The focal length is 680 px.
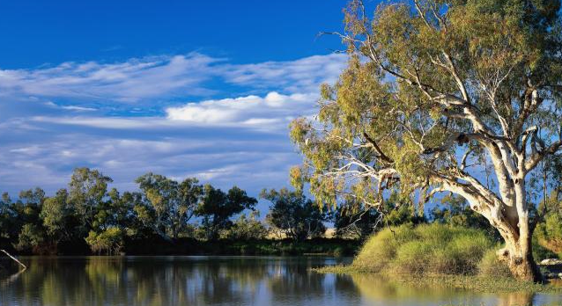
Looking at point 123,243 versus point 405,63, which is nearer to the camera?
point 405,63

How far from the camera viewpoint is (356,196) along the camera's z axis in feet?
77.3

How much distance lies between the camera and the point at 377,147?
2185 cm

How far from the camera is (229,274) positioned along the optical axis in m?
28.1

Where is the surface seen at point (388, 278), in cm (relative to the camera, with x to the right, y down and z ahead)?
(388, 451, 2429)

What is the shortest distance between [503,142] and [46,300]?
47.1 feet

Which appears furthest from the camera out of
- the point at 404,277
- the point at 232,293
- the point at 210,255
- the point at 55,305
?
the point at 210,255

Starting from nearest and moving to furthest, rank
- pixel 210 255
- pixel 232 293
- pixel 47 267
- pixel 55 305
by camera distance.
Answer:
pixel 55 305, pixel 232 293, pixel 47 267, pixel 210 255

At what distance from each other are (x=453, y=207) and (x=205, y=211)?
2083 centimetres

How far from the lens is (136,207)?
176 ft

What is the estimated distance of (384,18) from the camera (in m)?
21.4

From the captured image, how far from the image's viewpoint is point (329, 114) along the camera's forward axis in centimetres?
2283

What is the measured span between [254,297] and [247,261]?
71.4 ft

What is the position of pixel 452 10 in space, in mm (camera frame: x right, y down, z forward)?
(5426, -4506, 21283)

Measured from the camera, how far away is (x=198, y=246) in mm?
54456

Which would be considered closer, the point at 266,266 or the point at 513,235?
the point at 513,235

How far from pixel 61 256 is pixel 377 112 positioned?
34486 mm

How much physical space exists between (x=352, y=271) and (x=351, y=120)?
927 cm

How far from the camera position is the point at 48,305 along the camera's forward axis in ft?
54.8

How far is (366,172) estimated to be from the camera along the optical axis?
22.9 meters

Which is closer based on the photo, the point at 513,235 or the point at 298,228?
the point at 513,235

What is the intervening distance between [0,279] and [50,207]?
24.4 metres

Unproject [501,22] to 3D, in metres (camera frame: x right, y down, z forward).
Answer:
(6.57, -3.89, 19.94)
